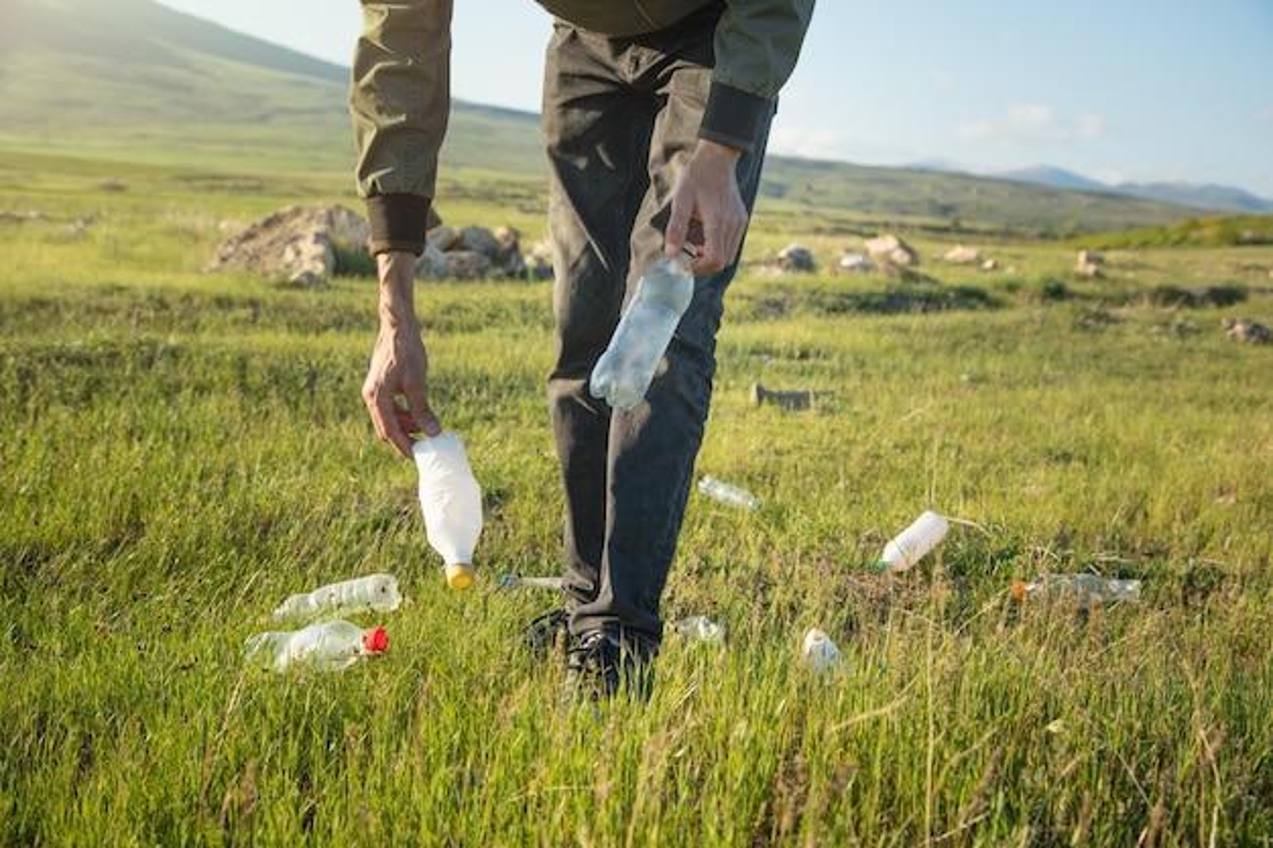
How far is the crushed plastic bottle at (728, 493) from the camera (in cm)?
506.2
